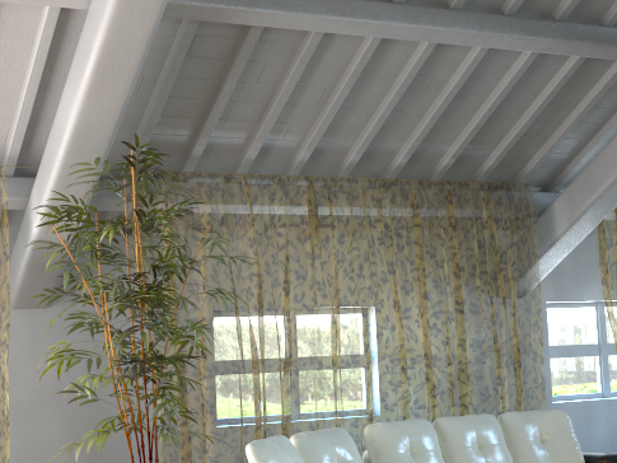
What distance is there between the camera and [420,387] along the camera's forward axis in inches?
539

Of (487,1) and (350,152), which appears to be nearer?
(487,1)

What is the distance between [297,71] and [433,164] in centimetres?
195

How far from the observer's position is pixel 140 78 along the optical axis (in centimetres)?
736

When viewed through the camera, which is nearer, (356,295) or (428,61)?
(428,61)

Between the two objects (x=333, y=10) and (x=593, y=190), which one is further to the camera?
(x=593, y=190)

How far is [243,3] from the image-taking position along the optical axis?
21.9ft

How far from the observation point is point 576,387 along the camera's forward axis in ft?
35.1

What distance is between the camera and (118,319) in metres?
8.68

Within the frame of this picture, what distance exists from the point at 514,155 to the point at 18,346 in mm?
4225

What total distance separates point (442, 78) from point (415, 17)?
1011 mm

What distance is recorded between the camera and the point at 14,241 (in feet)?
27.6

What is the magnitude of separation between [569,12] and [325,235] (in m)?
6.61

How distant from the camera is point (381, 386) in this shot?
13.5m

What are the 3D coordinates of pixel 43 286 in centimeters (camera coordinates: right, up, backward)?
(-192, -40, -817)

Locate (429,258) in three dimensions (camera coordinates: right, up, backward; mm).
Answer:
(1525, -346, -14226)

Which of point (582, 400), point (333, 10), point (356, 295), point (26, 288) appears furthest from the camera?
point (356, 295)

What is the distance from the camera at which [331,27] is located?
22.9ft

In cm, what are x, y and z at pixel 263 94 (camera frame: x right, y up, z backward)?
(-31, 95, -782)

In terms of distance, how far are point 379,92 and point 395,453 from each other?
283 cm

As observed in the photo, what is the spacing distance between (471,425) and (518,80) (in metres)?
2.87

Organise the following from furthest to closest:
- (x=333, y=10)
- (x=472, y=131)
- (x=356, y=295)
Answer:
(x=356, y=295) > (x=472, y=131) > (x=333, y=10)

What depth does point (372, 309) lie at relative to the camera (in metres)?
13.3
